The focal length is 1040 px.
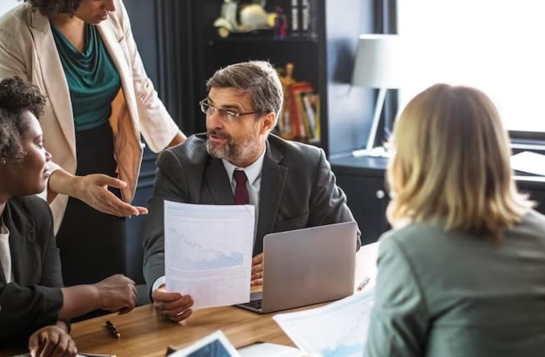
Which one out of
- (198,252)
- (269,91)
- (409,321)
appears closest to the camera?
(409,321)

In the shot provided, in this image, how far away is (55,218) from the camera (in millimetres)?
3357

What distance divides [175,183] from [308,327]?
37.8 inches

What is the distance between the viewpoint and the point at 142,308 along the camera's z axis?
253 centimetres

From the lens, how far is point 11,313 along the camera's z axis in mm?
2220

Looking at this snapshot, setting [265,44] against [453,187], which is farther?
[265,44]

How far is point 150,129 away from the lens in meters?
3.65

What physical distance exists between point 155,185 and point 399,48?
6.83ft

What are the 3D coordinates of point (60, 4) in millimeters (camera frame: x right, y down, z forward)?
(-637, -522, 3179)

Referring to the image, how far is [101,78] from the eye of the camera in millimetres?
3419

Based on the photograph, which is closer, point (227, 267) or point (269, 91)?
point (227, 267)

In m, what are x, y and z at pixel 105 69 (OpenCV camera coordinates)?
(-0.54, -0.35, 3.42)

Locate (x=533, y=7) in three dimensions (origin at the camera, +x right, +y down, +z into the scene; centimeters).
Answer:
(119, -78, 472)

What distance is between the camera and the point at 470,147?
5.26 ft

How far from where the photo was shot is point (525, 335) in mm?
1528

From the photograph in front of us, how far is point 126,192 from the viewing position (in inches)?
136

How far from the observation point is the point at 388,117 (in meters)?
5.22

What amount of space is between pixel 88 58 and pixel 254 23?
182 cm

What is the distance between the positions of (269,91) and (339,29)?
2026mm

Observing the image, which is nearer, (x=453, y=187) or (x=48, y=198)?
(x=453, y=187)

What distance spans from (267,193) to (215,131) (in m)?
0.22

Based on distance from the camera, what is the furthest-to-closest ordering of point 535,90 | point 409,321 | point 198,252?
point 535,90 → point 198,252 → point 409,321

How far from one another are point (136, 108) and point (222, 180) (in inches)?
28.5
